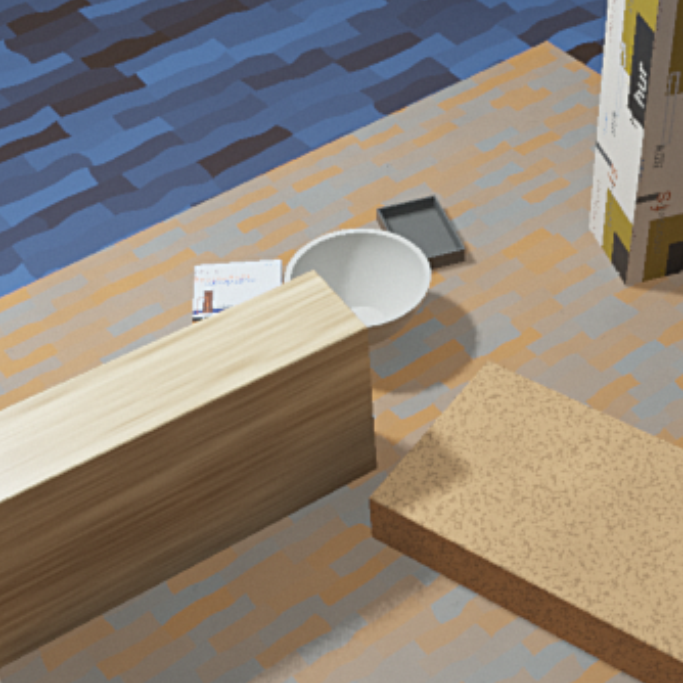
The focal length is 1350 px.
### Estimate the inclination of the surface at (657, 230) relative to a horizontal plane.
Around 90 degrees.

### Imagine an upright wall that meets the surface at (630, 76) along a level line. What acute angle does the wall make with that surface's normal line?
Around 90 degrees.

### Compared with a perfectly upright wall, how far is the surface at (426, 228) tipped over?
Around 90 degrees.

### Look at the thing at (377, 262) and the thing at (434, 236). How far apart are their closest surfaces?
Around 2.3 cm.

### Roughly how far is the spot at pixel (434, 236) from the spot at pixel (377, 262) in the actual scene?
Around 7.4 cm.

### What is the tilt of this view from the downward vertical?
Around 45 degrees.

